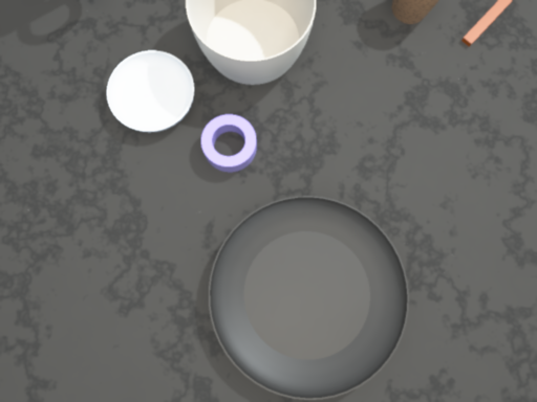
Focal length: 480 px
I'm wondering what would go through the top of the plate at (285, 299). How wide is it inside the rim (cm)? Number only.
17.5
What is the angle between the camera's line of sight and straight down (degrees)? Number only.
12
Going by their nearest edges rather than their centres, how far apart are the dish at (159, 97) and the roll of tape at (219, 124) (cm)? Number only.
2.5
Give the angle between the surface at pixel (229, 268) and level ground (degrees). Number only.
25
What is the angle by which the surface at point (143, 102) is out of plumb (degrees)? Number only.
90
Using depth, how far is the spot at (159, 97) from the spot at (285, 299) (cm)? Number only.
23.4
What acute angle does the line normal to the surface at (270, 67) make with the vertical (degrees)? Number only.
85
